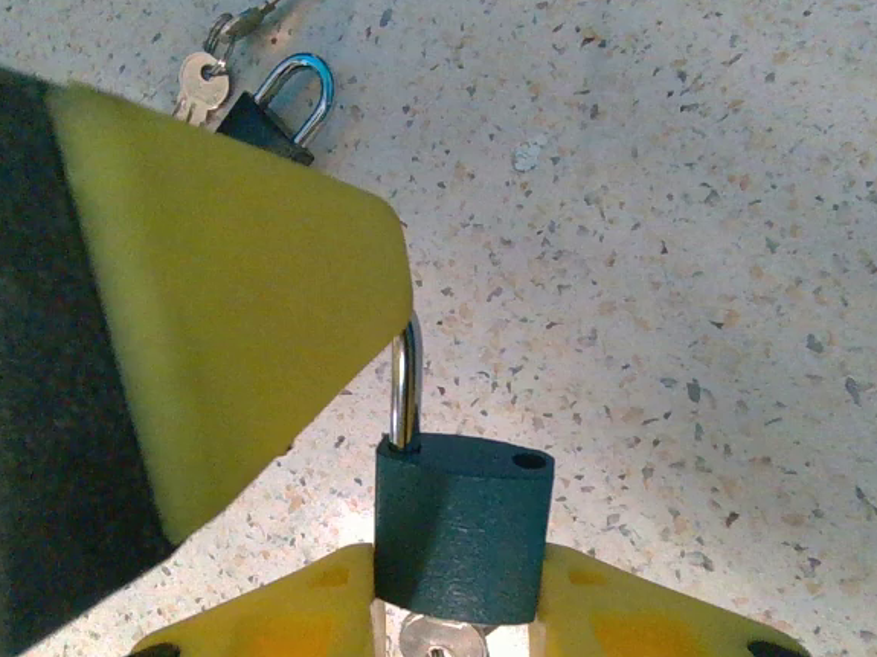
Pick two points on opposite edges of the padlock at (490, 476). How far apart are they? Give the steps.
True span ≈ 2.4 cm
Opposite edges: (377, 462), (552, 484)
Span in the image = √((552 − 377)² + (484 − 462)²) = 176 px
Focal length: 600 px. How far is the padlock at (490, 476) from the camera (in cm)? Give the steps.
Distance from the camera = focal length × true span / span in the image = 600 × 2.4 / 176 = 8.2 cm
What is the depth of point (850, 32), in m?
0.128
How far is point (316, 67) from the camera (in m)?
0.173
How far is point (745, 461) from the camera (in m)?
0.132
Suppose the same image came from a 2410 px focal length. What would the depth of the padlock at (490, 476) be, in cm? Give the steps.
Distance from the camera = focal length × true span / span in the image = 2410 × 2.4 / 176 = 32.9 cm
